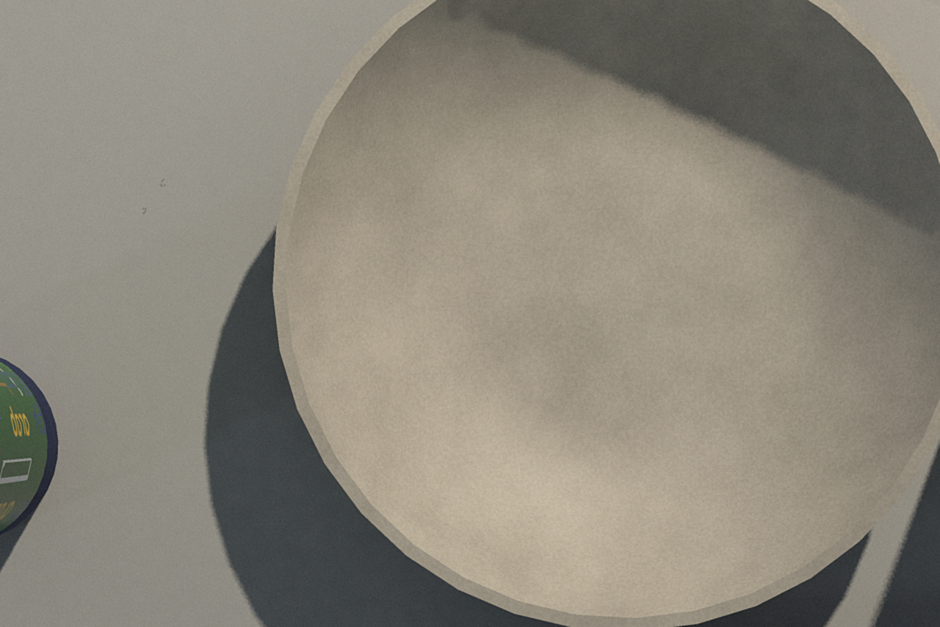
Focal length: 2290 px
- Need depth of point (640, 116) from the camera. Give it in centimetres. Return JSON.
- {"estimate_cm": 55.8}
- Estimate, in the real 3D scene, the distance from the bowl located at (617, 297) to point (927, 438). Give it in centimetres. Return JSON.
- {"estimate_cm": 8.3}
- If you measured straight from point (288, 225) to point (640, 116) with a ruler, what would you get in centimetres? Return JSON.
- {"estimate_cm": 9.4}
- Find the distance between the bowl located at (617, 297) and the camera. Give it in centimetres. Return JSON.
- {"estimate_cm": 55.7}
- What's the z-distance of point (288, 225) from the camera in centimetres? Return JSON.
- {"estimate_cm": 52.4}
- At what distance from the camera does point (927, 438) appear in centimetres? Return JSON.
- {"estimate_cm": 52.2}
